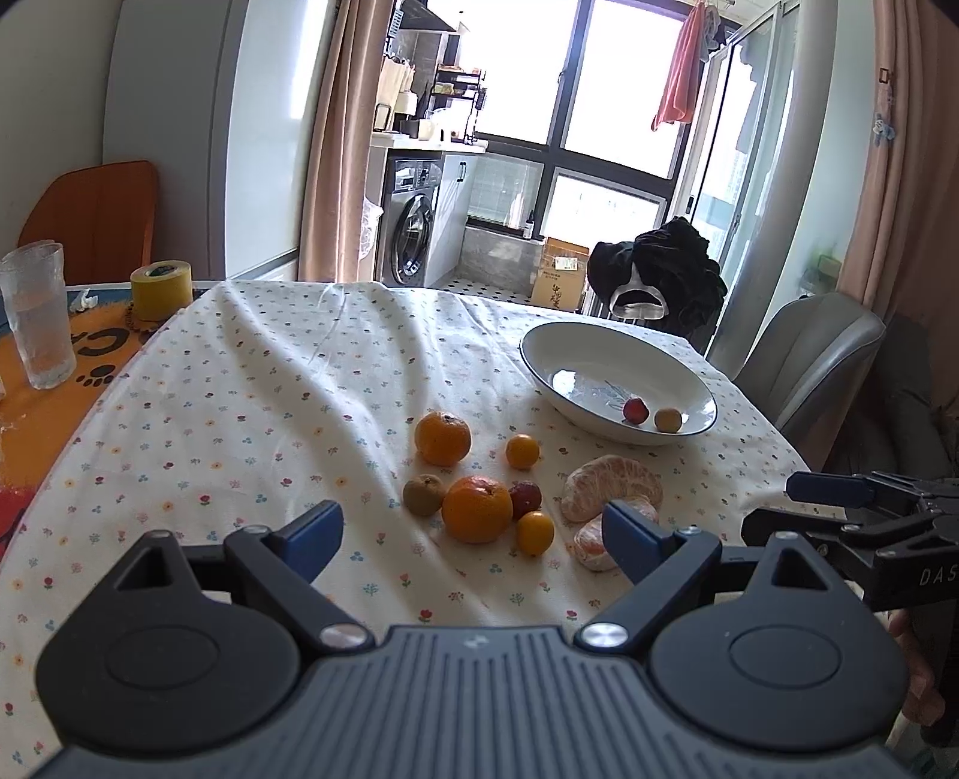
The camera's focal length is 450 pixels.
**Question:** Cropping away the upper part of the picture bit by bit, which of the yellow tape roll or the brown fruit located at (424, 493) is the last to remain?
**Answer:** the brown fruit

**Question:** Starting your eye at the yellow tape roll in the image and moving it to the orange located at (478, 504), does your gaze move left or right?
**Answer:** right

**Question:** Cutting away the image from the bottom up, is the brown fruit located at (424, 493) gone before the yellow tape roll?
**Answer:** yes

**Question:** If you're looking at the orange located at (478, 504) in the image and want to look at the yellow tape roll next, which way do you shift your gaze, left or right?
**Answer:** left

